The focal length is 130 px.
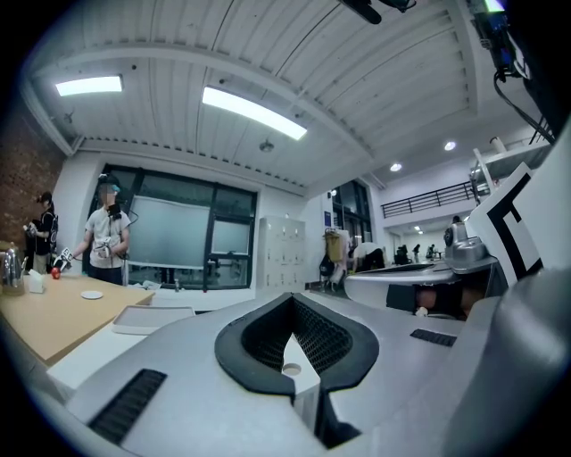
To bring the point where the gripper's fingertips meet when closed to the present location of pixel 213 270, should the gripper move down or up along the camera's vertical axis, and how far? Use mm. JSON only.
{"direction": "down", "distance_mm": 804}

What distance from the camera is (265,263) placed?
2230 millimetres

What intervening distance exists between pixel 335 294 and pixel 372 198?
5945 mm

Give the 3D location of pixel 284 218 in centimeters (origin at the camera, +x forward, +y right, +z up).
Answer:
(258.0, -11.0, 16.4)

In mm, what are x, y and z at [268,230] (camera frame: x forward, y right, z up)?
(2358, -385, -71)

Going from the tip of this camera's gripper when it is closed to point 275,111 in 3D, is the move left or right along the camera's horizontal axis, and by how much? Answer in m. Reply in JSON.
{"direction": "left", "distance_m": 0.158}

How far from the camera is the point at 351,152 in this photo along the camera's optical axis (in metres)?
2.086

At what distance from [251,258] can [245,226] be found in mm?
719

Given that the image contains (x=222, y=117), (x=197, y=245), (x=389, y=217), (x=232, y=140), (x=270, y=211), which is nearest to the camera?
(x=222, y=117)

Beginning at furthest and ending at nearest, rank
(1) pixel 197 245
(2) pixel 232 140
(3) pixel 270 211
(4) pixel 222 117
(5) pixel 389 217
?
1. (5) pixel 389 217
2. (3) pixel 270 211
3. (1) pixel 197 245
4. (2) pixel 232 140
5. (4) pixel 222 117

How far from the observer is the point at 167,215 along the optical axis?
6.640 feet

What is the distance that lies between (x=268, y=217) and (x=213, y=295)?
174.5cm

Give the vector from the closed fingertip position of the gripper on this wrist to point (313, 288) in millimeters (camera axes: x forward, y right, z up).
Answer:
(2930, 560, -1438)

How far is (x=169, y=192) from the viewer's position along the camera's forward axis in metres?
2.113

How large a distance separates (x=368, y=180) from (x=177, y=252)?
818.1 centimetres

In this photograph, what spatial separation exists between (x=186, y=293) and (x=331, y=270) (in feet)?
9.798

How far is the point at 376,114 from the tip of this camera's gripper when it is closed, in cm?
226.0

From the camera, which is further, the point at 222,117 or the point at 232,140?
the point at 232,140

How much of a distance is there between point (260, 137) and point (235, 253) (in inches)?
88.09

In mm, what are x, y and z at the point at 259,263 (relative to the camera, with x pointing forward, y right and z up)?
(2415, -569, -688)

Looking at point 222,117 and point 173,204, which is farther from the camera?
point 173,204

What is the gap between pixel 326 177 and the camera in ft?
9.513

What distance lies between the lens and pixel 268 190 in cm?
299.3

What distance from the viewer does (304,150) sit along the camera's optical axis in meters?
2.145

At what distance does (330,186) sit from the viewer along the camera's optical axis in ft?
9.316

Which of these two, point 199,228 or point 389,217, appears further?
point 389,217

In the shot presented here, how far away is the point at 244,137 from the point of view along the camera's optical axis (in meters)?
1.832
